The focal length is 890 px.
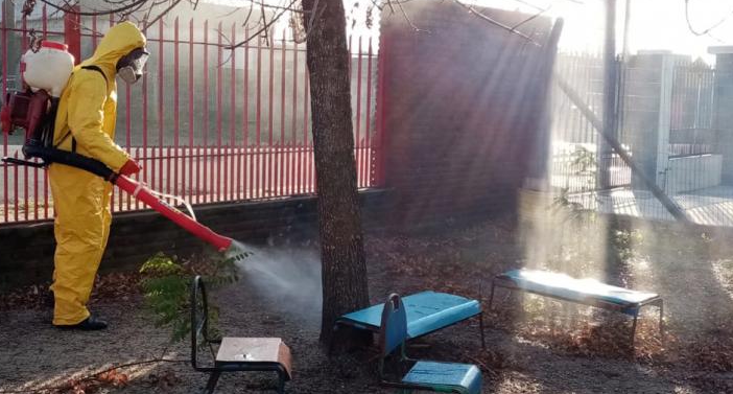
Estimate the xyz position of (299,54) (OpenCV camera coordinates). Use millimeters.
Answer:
(-694, -1464, 9087)

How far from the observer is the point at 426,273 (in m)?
8.40

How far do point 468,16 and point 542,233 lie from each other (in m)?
2.78

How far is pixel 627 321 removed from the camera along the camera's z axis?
6.77 m

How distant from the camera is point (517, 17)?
37.2ft

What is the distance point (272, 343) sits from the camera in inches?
174

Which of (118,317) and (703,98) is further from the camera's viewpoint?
(703,98)

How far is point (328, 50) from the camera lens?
541 cm

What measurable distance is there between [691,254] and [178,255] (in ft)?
17.9

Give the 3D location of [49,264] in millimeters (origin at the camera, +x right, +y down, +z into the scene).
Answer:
(-2540, 544, 7054)

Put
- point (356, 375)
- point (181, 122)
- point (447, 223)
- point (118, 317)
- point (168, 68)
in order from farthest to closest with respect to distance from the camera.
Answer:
1. point (168, 68)
2. point (447, 223)
3. point (181, 122)
4. point (118, 317)
5. point (356, 375)

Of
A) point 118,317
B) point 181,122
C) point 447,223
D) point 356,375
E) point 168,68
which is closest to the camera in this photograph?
point 356,375

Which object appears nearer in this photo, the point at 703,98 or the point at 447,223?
the point at 447,223

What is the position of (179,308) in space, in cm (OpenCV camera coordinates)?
(-108, 64, 508)

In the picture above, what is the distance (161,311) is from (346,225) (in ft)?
4.17

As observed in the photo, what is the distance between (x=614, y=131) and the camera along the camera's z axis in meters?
11.5

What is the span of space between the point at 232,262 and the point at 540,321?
2475mm

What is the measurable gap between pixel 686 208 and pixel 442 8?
4253 mm

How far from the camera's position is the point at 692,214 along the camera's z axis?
36.3 feet

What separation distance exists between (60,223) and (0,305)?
1003 millimetres

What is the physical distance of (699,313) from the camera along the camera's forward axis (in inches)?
285

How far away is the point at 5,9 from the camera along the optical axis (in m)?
6.60

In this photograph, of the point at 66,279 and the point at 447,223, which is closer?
the point at 66,279
